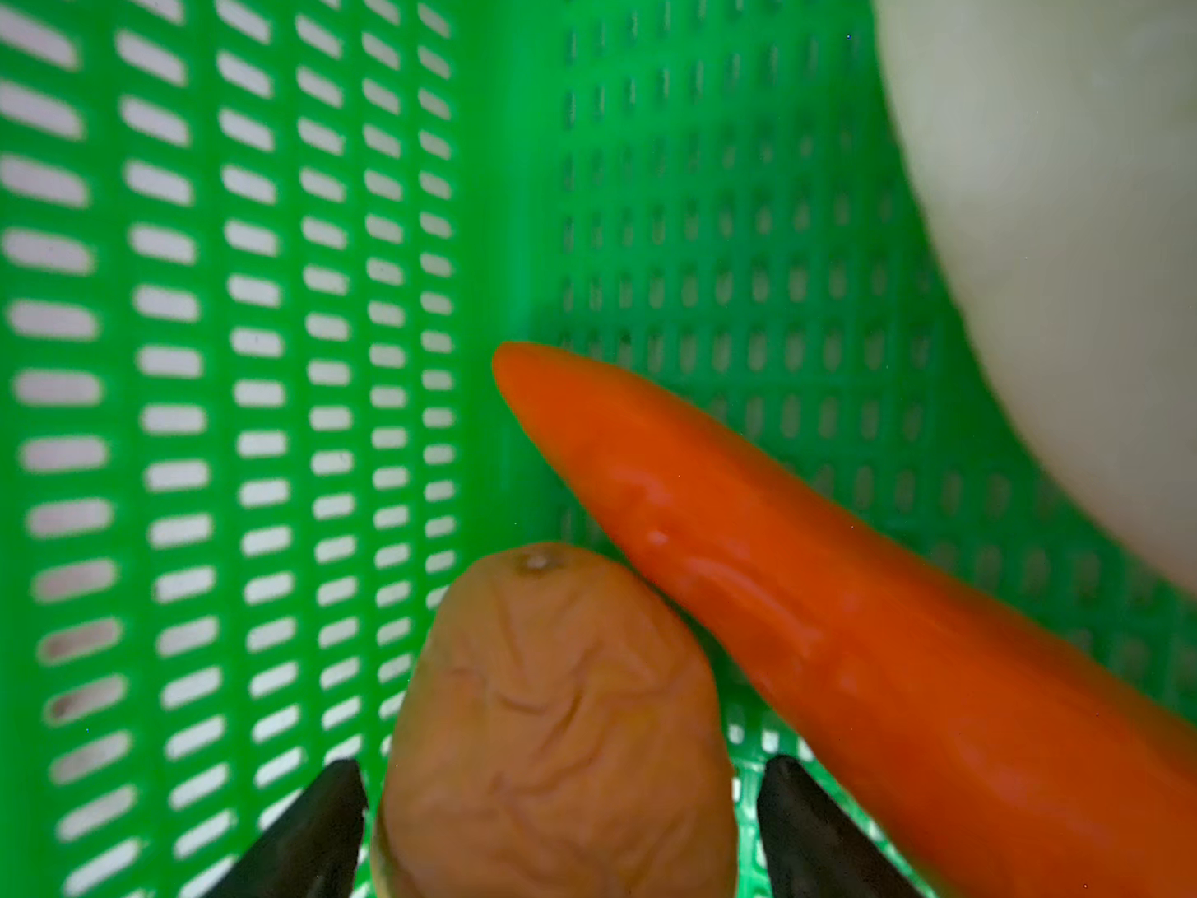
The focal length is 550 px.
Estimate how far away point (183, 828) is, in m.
0.080
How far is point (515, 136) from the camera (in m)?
0.119
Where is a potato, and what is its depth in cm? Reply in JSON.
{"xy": [545, 664], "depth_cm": 8.3}
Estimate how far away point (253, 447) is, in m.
0.085
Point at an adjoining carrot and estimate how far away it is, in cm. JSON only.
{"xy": [828, 631], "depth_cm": 7.7}
